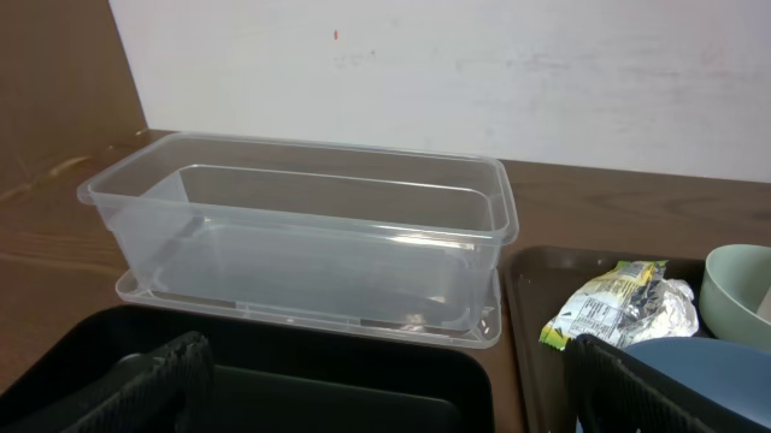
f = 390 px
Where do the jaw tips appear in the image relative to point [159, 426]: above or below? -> above
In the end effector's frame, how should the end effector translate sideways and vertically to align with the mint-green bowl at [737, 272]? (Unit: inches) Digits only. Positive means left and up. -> [-12.3, -4.8]
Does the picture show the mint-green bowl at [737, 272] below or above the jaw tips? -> above
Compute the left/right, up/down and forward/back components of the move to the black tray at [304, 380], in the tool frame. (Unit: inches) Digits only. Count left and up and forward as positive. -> [2.3, -6.0, 4.9]
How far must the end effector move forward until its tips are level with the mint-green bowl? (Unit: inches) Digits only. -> 8.5
